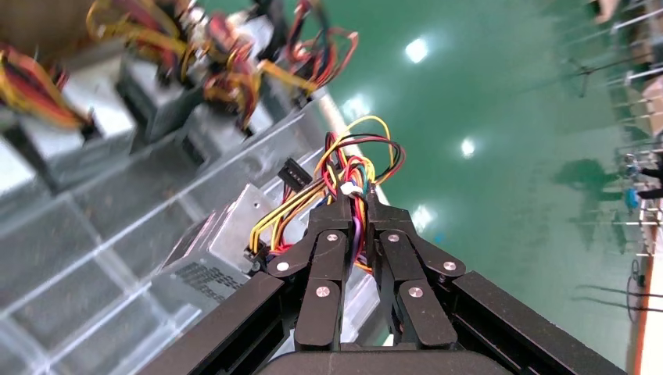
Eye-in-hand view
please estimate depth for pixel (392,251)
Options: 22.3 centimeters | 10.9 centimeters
10.9 centimeters
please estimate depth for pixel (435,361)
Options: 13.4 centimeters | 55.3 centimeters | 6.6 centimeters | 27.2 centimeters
6.6 centimeters
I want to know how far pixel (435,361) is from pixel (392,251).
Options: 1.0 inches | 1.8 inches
1.8 inches
